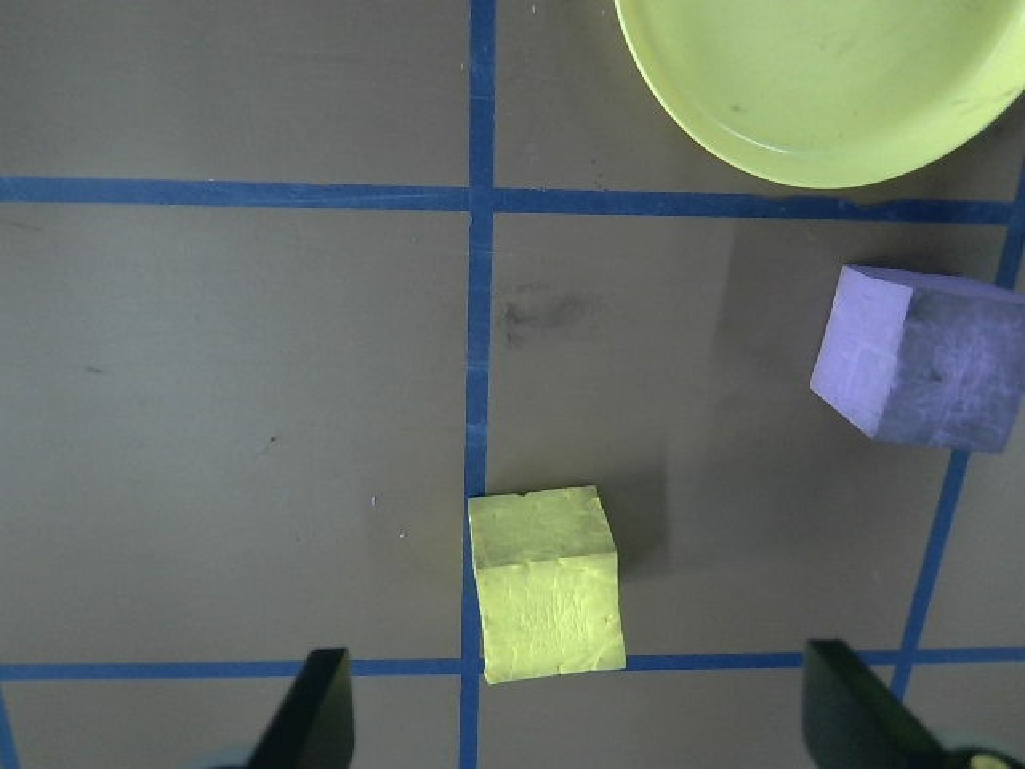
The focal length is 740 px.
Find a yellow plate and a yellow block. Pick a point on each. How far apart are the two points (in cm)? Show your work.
Yellow plate: pixel (833, 82), depth ~ 29.6 cm
Yellow block: pixel (545, 585), depth ~ 30.3 cm
Offset in the image plane ~ 23.4 cm
Depth offset = 30.3 - 29.6 = 0.7 cm
Straight-line distance = sqrt(offset in the image plane**2 + depth offset**2) = sqrt(23.4**2 + 0.7**2) = 23.4 cm
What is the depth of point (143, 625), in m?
0.367
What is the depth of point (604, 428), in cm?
34.6
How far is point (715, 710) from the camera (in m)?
0.410
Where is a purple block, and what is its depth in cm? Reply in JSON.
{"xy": [916, 377], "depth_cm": 28.1}
